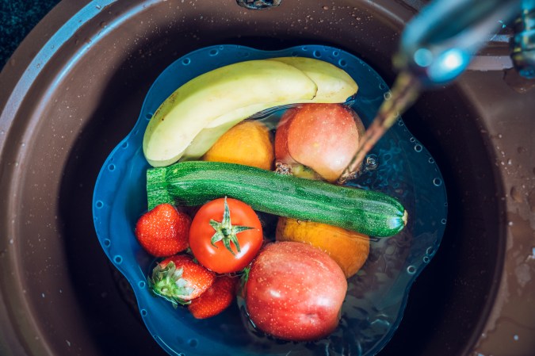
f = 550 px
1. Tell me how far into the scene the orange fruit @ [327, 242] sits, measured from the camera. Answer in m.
Roughly 0.438 meters.
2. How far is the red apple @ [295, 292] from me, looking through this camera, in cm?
Approximately 39.1 centimeters.
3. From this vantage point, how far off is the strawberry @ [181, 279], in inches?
Around 16.2 inches.
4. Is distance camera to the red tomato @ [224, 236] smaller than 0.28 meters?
No
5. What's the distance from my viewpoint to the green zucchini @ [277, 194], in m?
Around 0.427 meters.
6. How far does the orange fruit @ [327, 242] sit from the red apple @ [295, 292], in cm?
Just about 6.2 centimeters.
